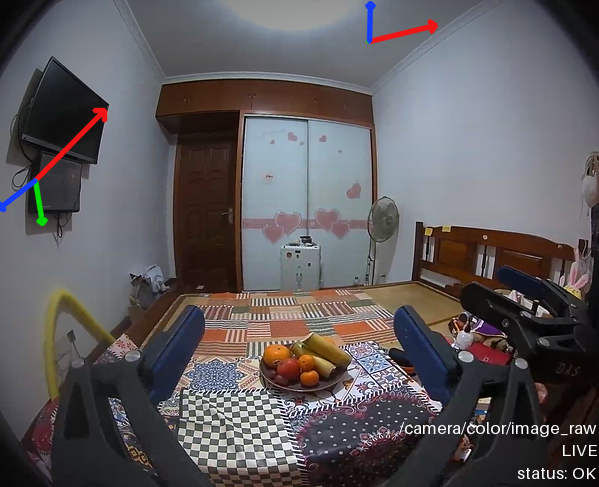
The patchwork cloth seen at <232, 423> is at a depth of 0.290 metres.
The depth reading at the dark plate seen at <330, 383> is 0.398 metres.
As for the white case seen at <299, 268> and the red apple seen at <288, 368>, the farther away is the white case.
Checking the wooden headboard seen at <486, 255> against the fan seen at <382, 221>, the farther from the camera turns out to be the fan.
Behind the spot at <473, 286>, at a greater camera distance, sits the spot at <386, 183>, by 2.212 metres.
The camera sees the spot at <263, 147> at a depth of 2.283 metres.
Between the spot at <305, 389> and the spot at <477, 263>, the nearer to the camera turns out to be the spot at <305, 389>.
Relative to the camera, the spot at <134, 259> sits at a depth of 1.745 metres.
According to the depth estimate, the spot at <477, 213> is 1.178 metres from the camera.
